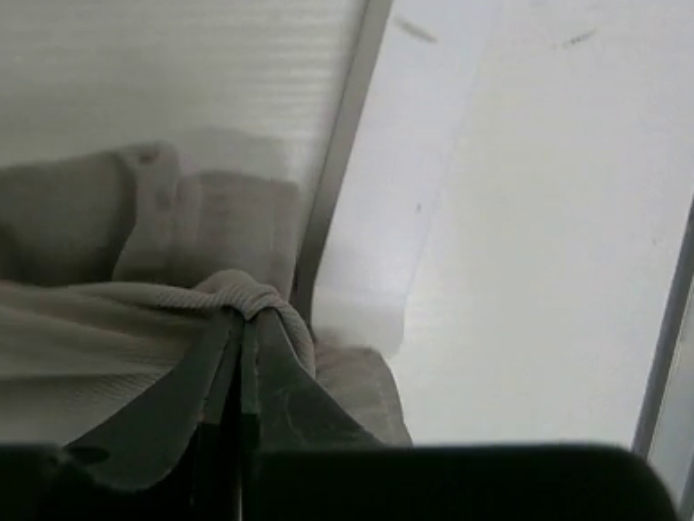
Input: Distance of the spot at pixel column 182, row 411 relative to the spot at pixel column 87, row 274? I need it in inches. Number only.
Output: 4.8
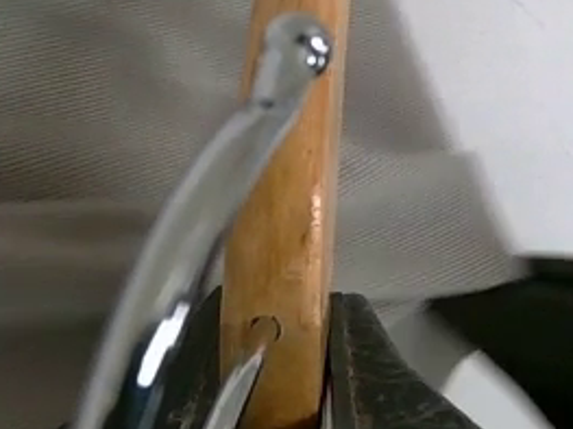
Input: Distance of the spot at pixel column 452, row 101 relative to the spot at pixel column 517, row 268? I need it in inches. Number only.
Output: 4.5
